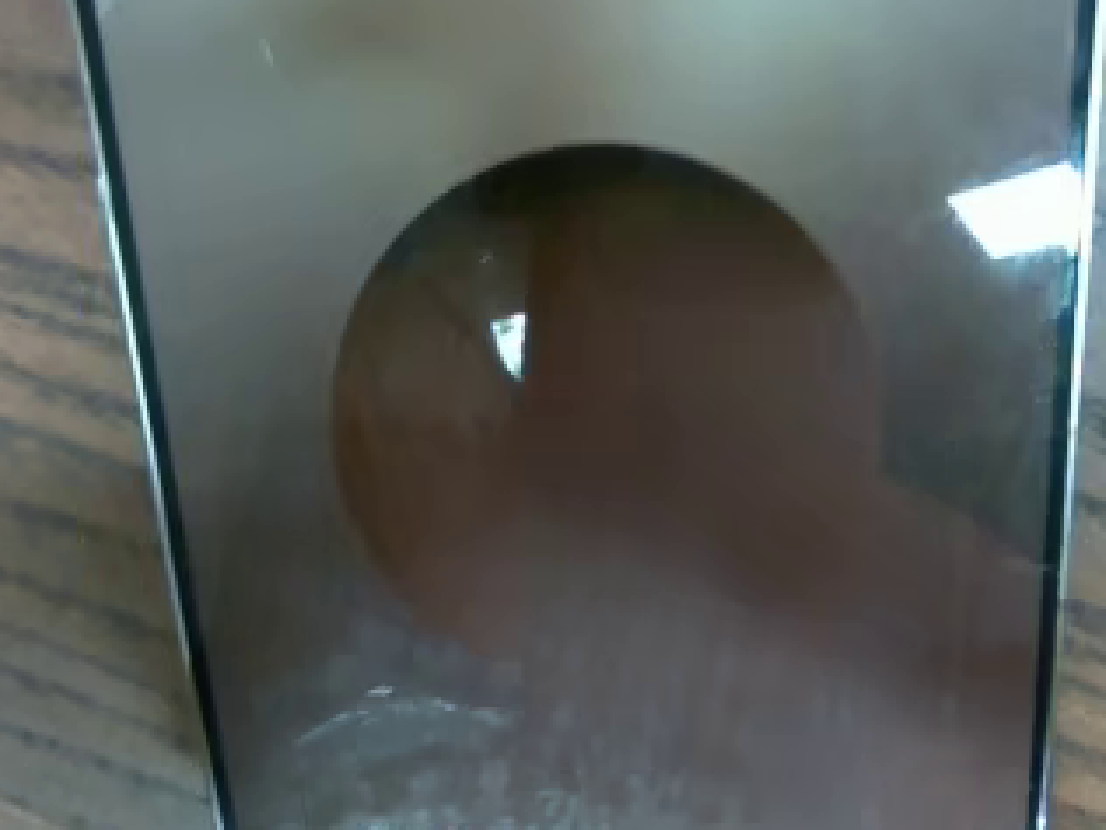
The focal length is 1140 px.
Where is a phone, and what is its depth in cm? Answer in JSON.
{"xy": [593, 204], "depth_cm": 9.0}
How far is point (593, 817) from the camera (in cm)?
10.8
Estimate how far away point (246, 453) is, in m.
0.097
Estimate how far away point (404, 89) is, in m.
0.088
